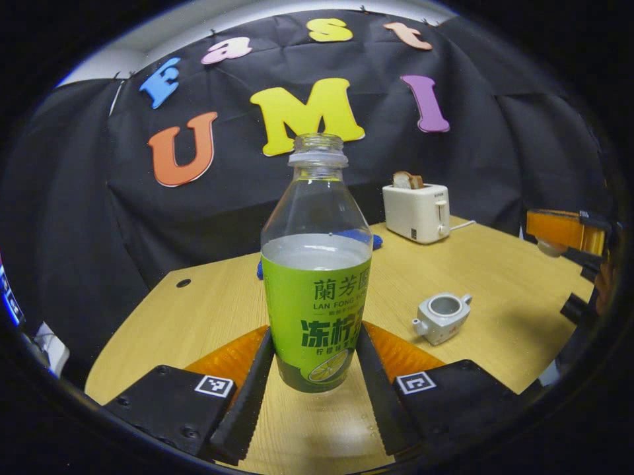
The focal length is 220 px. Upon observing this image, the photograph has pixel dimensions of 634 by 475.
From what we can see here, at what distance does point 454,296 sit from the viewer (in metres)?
0.22

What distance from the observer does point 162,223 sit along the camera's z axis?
0.62 meters

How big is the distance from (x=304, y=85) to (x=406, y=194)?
52.3 cm

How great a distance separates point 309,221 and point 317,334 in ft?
0.21

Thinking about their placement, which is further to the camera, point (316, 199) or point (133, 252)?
point (133, 252)

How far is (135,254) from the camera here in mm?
607

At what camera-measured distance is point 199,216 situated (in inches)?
24.85

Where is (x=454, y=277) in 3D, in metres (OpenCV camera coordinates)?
(0.271, 0.087, 0.345)

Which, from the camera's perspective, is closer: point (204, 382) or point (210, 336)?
point (204, 382)

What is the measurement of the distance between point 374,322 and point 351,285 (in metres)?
0.24

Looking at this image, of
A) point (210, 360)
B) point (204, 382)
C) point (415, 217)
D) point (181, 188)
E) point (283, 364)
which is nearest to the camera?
point (204, 382)

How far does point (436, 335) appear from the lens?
0.20m

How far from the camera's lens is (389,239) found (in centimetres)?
59.4

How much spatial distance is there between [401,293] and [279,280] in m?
0.31

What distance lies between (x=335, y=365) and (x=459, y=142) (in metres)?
0.87

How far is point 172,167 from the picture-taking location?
0.58m

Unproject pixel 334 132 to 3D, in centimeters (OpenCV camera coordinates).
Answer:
(5.6, -37.3, 58.3)

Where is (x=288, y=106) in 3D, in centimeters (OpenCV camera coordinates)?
(-8.8, -47.7, 55.0)

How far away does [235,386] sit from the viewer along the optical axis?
65 mm

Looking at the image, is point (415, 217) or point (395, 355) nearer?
point (395, 355)

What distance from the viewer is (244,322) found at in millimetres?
343

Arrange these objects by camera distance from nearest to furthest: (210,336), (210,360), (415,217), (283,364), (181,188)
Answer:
(210,360) < (283,364) < (210,336) < (415,217) < (181,188)

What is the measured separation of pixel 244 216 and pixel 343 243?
61.2 centimetres
